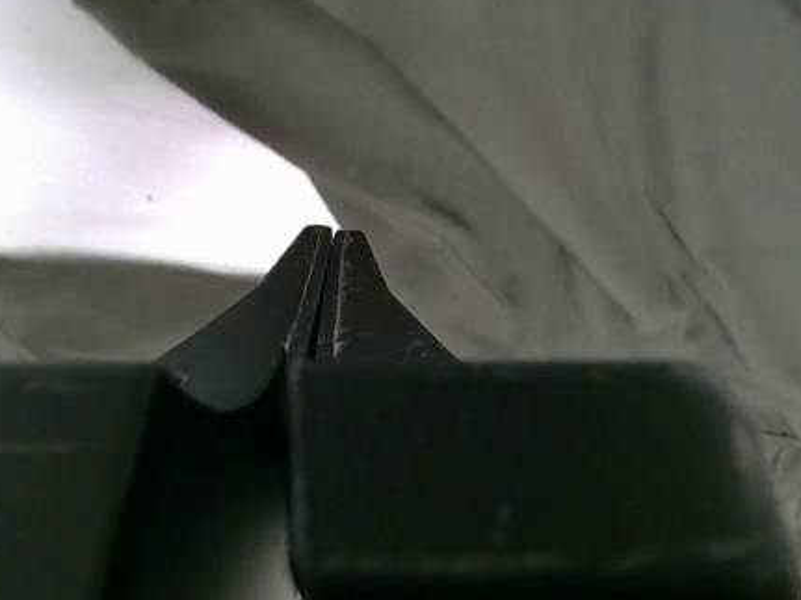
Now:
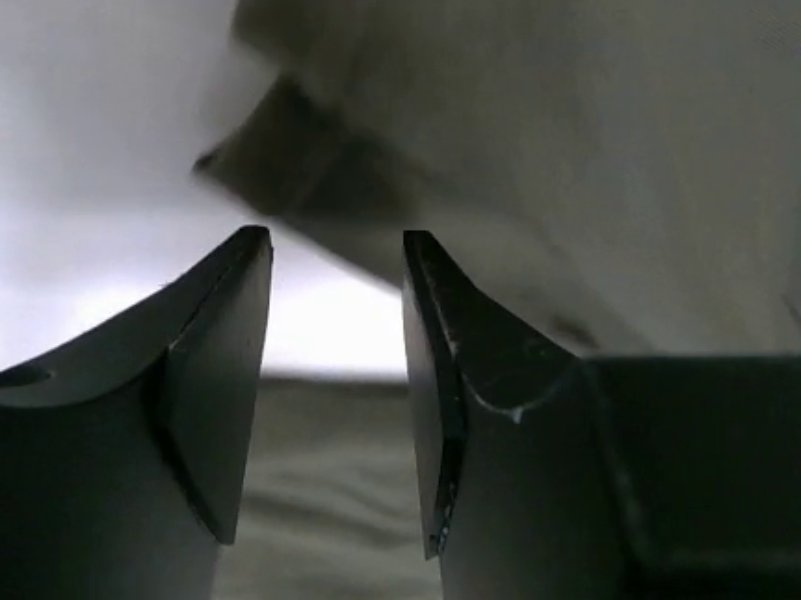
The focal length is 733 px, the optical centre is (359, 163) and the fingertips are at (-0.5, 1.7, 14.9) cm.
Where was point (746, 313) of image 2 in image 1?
[591, 172]
